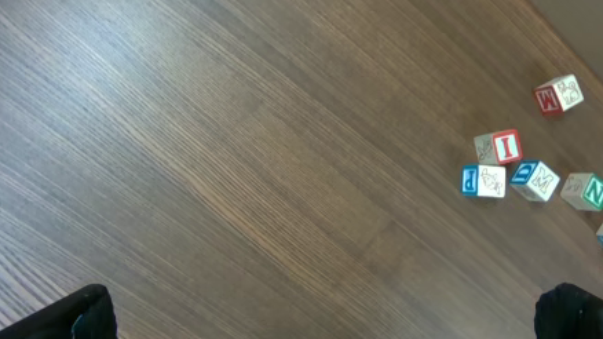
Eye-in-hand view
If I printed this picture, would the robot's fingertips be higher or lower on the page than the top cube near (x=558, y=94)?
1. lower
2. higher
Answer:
1
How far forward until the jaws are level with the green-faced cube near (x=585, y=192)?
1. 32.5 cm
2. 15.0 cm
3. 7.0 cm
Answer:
1
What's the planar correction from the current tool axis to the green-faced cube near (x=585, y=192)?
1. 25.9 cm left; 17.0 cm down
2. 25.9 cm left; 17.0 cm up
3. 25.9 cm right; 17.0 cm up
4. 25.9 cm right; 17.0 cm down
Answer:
4
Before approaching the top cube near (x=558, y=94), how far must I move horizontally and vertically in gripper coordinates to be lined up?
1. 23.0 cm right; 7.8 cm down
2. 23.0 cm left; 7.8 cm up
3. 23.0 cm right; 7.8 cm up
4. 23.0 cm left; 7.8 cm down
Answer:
1
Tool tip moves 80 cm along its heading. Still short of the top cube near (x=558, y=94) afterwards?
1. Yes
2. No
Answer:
2
